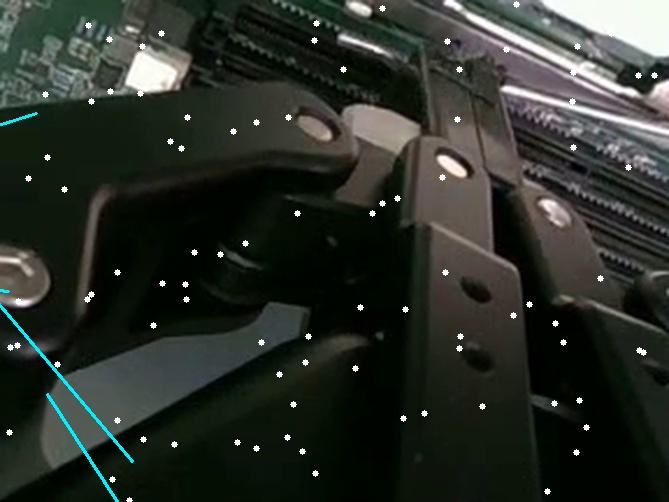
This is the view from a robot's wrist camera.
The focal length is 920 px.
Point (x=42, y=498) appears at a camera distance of 7 centimetres.
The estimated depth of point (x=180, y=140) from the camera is 10 centimetres.
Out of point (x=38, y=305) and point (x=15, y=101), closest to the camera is point (x=38, y=305).
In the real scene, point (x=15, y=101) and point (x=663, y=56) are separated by 12 centimetres, point to point.
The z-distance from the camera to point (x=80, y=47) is 16 centimetres.
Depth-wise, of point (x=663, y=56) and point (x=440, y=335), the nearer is point (x=440, y=335).
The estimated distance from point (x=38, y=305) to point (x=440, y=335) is 3 centimetres.
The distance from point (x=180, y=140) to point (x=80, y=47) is 8 centimetres.
